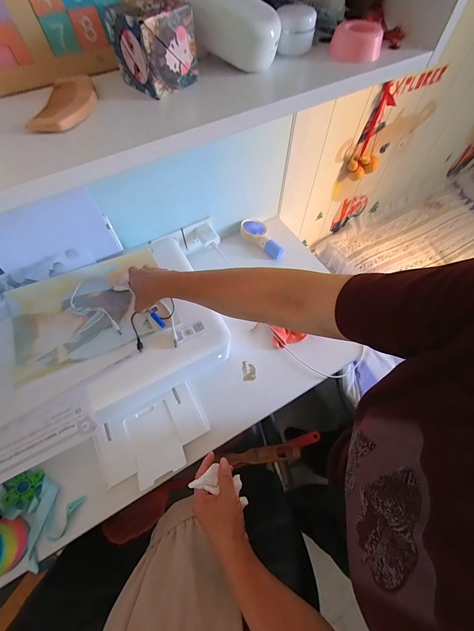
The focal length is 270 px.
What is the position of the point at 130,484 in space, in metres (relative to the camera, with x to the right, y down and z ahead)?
(-0.202, 0.323, 0.514)

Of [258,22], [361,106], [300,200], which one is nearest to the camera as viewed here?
[258,22]

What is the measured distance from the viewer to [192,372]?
620mm

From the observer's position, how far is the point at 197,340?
0.513 metres

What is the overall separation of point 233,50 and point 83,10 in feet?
0.529

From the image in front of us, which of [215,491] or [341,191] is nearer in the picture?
[215,491]

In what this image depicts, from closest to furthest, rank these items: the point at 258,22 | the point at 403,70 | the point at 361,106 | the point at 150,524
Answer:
1. the point at 258,22
2. the point at 403,70
3. the point at 150,524
4. the point at 361,106

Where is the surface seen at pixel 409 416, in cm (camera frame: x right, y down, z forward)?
(16.5, 9.6, 25.7)

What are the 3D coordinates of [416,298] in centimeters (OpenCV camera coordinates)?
(15.8, -1.5, 23.7)

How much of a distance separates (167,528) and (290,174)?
2.969 ft

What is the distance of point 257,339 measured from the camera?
0.658 metres

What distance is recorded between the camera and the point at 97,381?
469 mm

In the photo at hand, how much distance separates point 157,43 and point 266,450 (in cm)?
73.3

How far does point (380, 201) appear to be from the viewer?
130.9 centimetres

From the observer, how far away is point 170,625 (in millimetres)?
330

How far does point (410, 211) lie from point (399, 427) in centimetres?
129.4

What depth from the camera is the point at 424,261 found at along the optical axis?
3.719 ft

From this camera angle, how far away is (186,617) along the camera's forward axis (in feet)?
1.095

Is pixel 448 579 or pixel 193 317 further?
pixel 193 317

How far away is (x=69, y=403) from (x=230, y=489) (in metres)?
0.296

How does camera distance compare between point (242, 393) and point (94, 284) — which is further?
point (242, 393)

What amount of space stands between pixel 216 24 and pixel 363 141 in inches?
28.09

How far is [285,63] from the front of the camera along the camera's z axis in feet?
1.096
